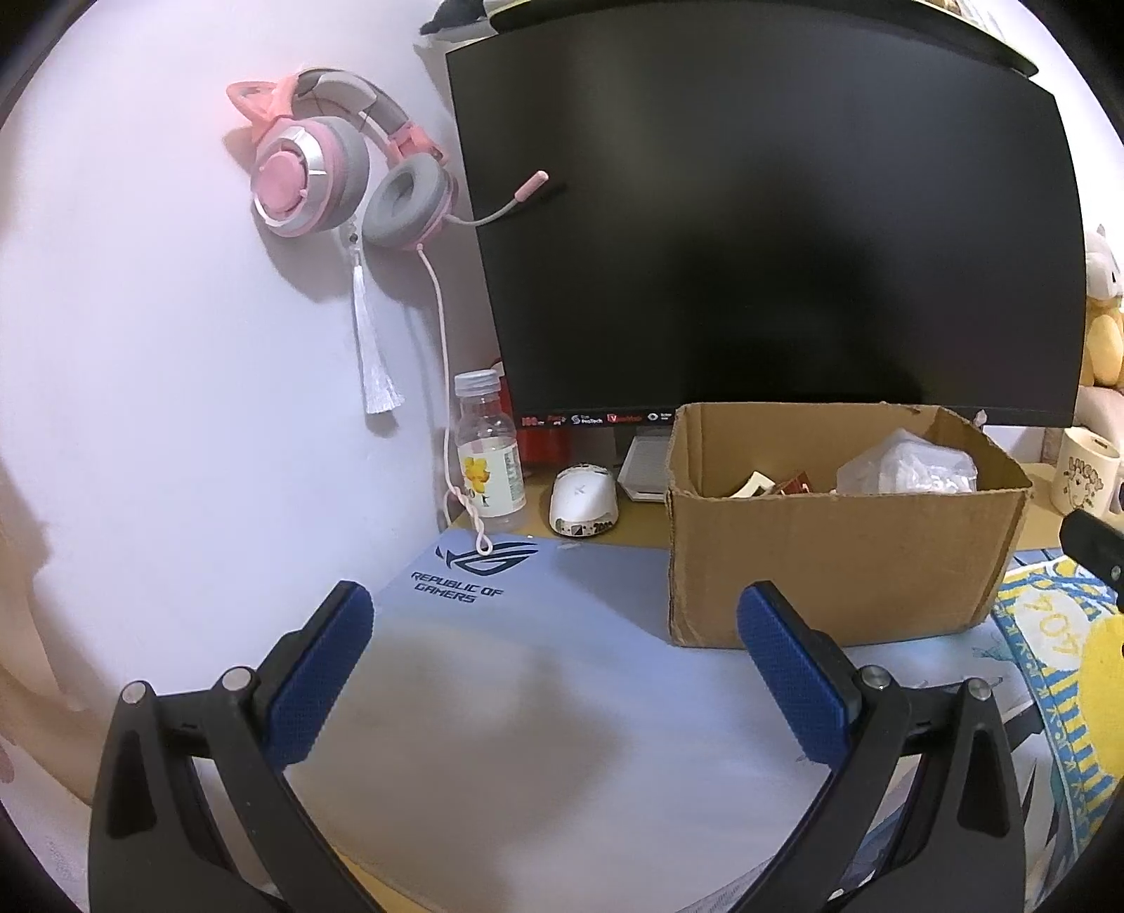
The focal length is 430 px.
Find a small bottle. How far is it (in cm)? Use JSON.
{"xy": [489, 467], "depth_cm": 37.7}
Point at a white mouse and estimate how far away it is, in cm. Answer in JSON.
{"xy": [583, 502], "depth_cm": 37.9}
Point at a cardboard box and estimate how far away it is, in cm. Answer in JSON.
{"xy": [872, 569], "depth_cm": 17.0}
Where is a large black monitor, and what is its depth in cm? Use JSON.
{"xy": [786, 201], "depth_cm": 23.8}
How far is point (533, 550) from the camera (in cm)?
36.2
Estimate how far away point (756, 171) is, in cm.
23.4
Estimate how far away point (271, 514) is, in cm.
27.6
